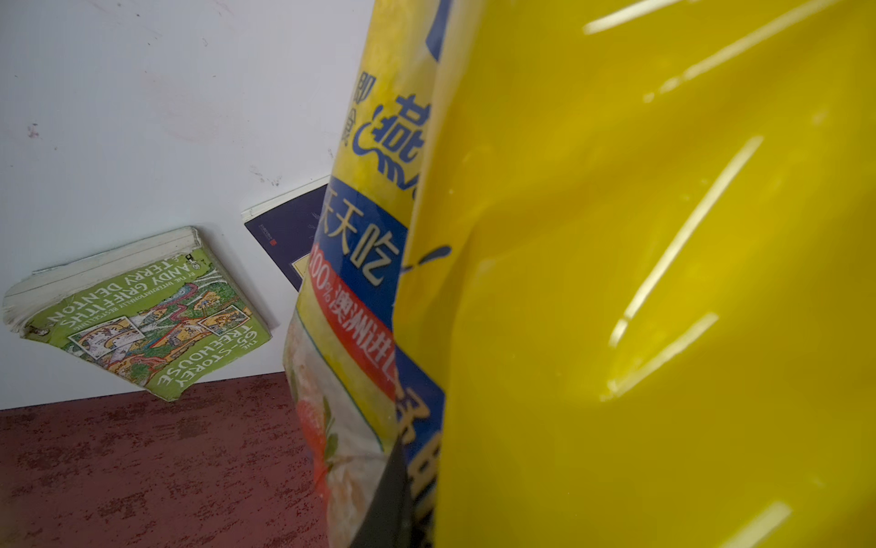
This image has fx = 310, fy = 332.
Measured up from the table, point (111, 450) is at 3 centimetres.
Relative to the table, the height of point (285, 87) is 0 centimetres.
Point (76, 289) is 3 centimetres above the table.
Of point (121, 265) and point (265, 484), point (121, 265) is lower.
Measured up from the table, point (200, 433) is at 4 centimetres.
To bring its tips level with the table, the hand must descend 27 centimetres.
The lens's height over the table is 28 centimetres.
